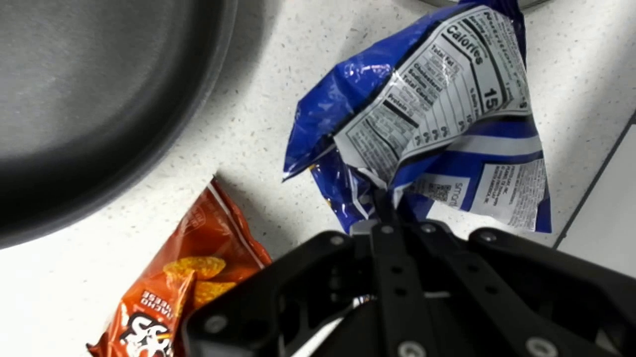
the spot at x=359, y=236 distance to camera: 0.128 m
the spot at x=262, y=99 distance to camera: 0.237 m
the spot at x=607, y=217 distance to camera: 0.323 m
